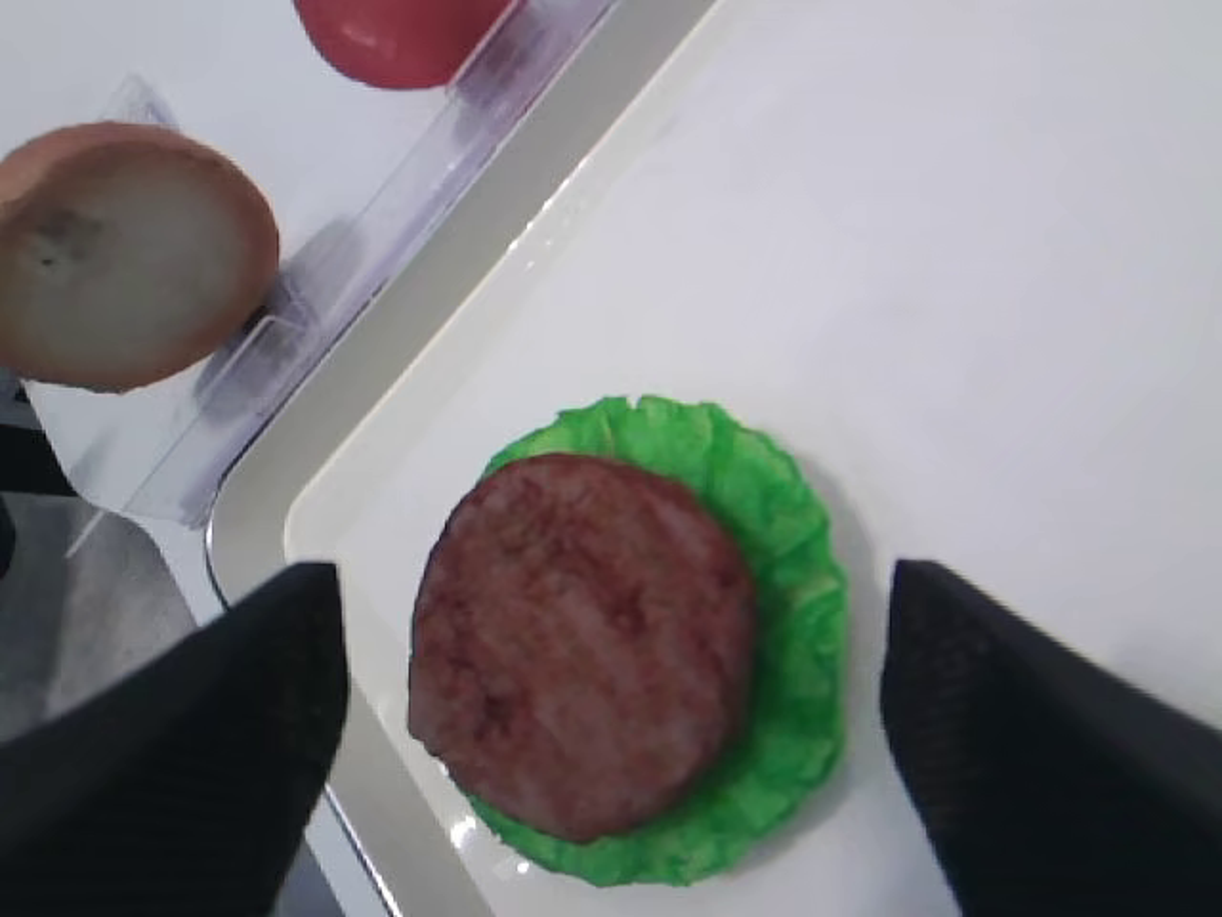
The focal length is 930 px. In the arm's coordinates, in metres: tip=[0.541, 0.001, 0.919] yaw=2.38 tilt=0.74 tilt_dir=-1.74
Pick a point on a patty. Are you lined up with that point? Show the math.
Patty: at (583, 629)
Going straight down, the gripper lands at: (820, 628)
Error right in the picture ≈ -0.047 m
Error up in the picture ≈ 0.000 m
Picture right, in the arm's axes = (cos(yaw), sin(yaw)) = (cos(2.38), sin(2.38)) = (-0.724, 0.690)
Picture up, in the arm's axes = (-sin(yaw), cos(yaw)) = (-0.690, -0.724)
Move = error right * picture right + error up * picture up = -0.047 * (-0.724, 0.690) + 0.000 * (-0.690, -0.724) = (0.034, -0.032) m
Target = tip + move = (0.541, 0.001) + (0.034, -0.032) = (0.575, -0.031) m
Distance to move = sqrt(0.034^2 + (-0.032)^2) = 0.047 m
Lined up (within 0.02 m)? 0.047 >= 0.02, so no
